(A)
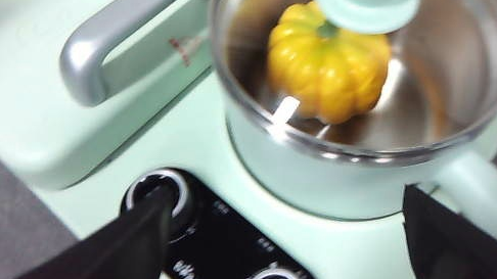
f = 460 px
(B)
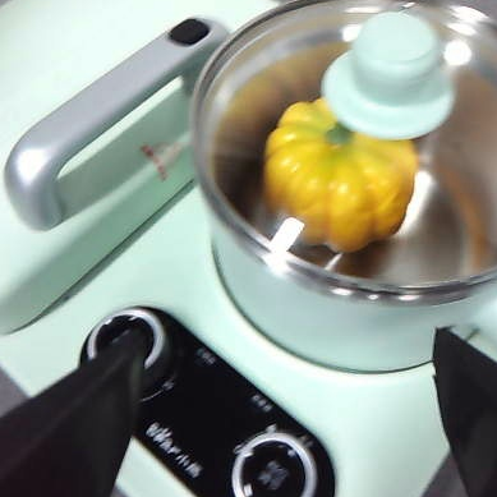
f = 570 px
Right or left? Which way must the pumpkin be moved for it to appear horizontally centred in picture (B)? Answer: left
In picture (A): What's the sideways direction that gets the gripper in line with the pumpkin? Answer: right
